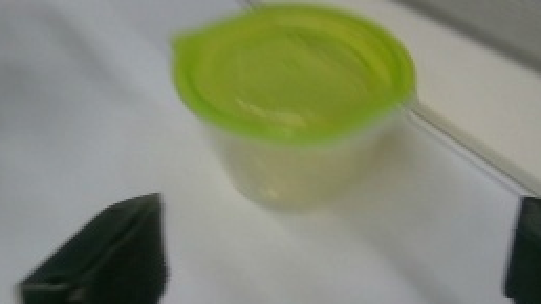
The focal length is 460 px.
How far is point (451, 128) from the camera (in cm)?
24.9
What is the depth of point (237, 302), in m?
0.195
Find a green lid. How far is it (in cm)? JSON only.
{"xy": [292, 72], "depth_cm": 21.1}
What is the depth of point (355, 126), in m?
0.174
